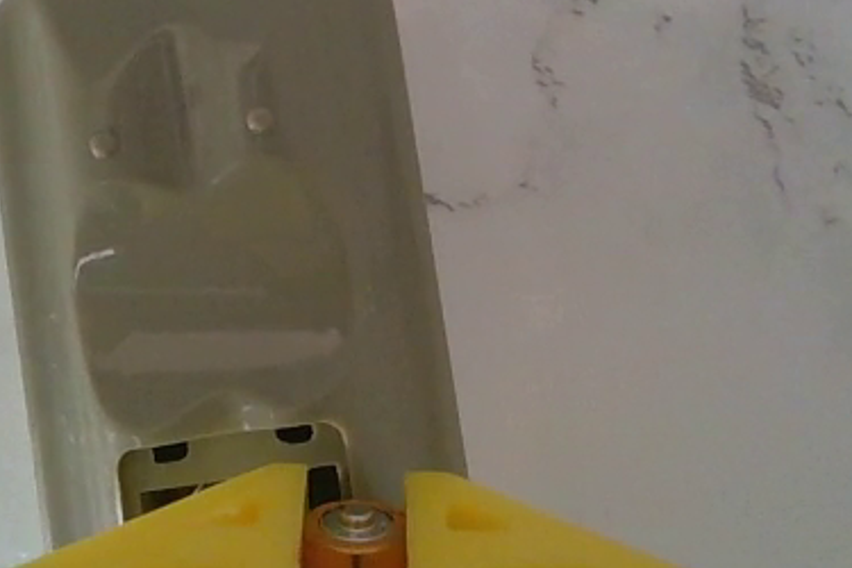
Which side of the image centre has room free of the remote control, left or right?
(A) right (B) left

(A) right

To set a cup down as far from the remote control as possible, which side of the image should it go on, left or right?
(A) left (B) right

(B) right

